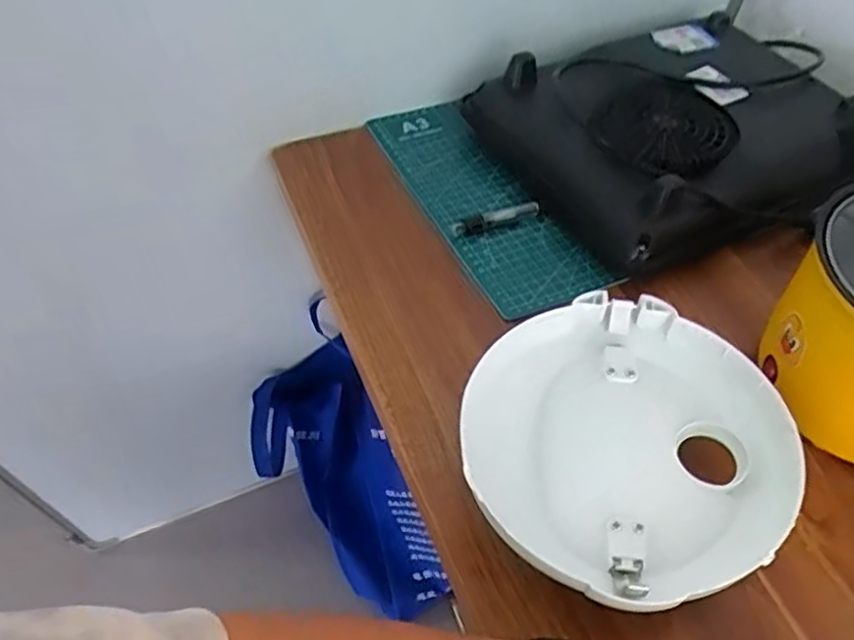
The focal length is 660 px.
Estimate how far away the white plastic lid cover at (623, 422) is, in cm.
43.3
